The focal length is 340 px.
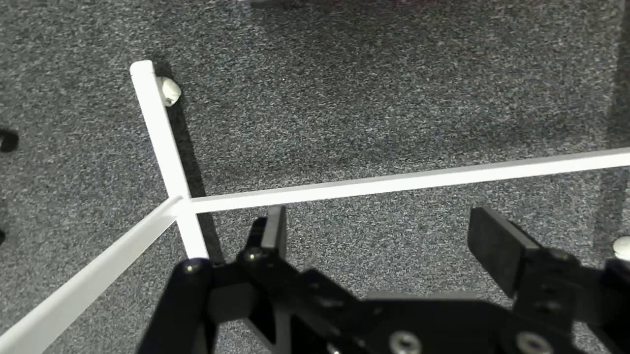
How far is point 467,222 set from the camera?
3.347 feet

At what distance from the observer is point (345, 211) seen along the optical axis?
3.391 feet

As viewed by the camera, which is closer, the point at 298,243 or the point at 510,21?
the point at 510,21

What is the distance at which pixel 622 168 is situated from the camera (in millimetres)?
936

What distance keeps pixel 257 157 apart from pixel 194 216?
0.252 m

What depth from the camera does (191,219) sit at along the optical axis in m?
0.979

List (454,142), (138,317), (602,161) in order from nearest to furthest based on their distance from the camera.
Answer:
(602,161)
(454,142)
(138,317)

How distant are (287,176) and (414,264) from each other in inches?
19.59

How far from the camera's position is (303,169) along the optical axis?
0.996m

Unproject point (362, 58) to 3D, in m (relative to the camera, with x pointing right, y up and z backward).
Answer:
(0.138, 0.311, -0.884)

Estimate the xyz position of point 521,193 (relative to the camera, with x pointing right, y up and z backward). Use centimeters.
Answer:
(61.4, -4.9, -97.8)

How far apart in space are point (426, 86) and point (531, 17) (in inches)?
11.20

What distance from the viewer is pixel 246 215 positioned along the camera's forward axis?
105.9 centimetres

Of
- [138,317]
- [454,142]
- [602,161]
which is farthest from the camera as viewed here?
[138,317]

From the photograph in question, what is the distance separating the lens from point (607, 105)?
0.882 metres

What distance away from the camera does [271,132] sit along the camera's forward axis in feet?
3.169

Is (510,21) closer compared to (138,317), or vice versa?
(510,21)

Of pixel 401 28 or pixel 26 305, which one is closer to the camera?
pixel 401 28

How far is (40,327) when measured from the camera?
48.5cm

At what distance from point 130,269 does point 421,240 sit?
3.232ft

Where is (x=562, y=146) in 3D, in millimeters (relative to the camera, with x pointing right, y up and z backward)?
(692, 82, -925)

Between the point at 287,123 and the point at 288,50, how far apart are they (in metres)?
0.193

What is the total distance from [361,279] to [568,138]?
0.718 meters
